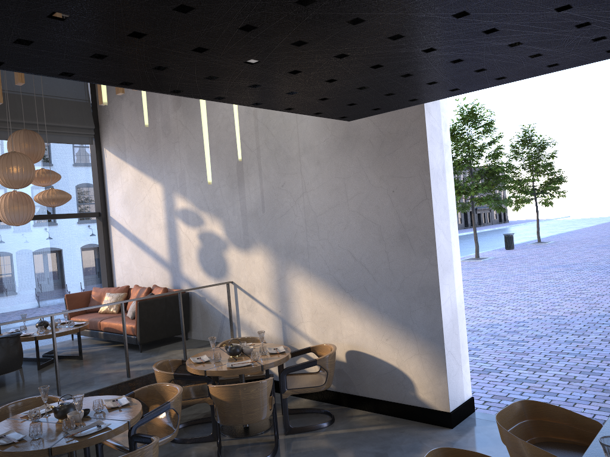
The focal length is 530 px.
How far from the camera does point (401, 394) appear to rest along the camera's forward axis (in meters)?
5.41

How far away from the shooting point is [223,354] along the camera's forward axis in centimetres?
564

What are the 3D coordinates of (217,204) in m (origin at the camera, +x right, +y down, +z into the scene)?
(-1.19, -0.32, 7.15)

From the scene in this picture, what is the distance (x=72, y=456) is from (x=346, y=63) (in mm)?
4151

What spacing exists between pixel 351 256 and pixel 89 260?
210 inches

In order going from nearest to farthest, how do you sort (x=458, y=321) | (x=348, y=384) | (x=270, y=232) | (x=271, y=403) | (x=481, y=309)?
1. (x=271, y=403)
2. (x=458, y=321)
3. (x=348, y=384)
4. (x=270, y=232)
5. (x=481, y=309)

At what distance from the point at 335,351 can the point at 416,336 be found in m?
0.84

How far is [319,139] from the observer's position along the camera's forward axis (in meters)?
5.91

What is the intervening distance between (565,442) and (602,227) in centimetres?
4082

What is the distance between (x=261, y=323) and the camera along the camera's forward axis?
265 inches

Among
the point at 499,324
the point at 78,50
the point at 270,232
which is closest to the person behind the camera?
the point at 78,50

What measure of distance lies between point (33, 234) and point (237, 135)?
4.41 meters

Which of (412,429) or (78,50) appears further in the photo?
(412,429)

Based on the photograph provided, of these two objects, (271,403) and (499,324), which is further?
(499,324)

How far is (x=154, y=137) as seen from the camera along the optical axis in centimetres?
802

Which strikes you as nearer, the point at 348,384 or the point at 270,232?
the point at 348,384

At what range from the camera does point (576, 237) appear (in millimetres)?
30630

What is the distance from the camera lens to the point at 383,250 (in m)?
5.45

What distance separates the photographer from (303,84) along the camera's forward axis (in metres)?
0.86

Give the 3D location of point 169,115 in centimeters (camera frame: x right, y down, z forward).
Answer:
(-198, -165, 774)

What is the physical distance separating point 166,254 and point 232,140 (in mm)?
2244

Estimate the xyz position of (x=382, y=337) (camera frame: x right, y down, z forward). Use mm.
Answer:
(807, 1137, 5526)

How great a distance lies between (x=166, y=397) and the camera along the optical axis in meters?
4.69
